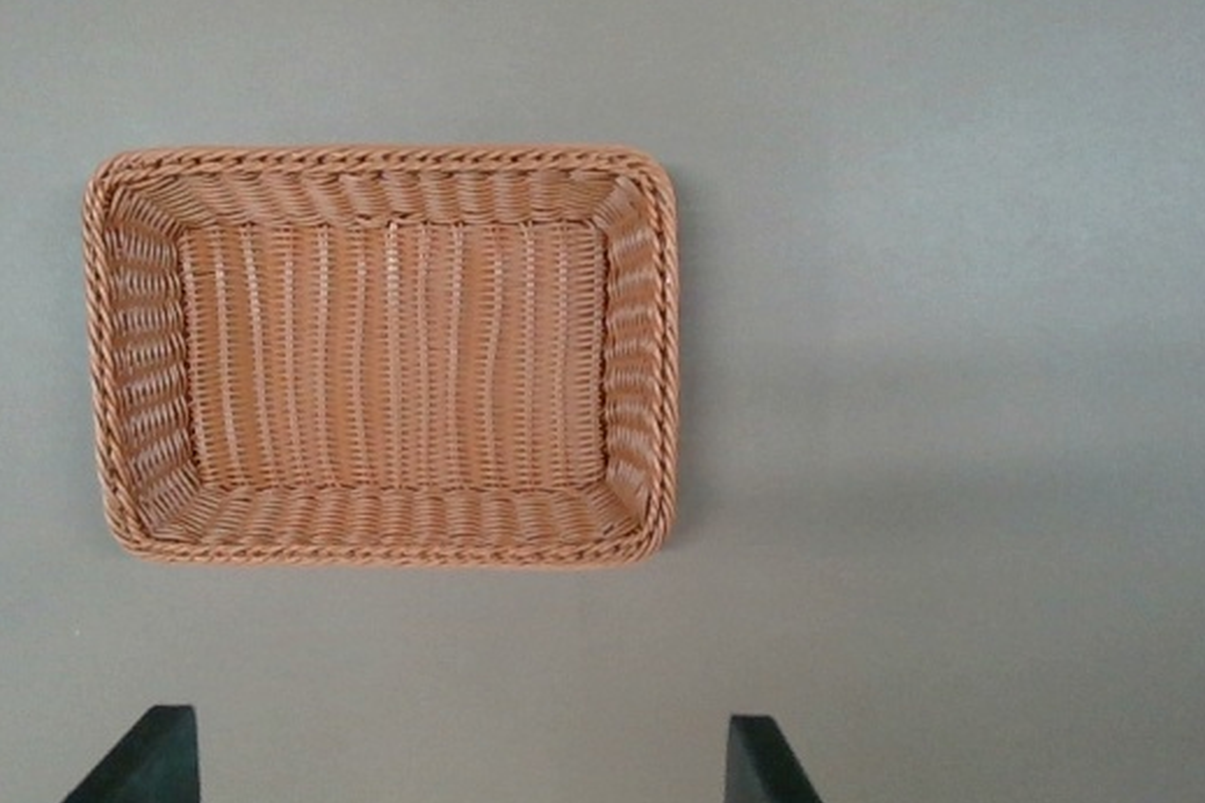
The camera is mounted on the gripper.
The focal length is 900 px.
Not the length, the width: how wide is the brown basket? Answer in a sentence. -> I'd estimate 0.243 m.
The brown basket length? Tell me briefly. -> Approximately 0.344 m.
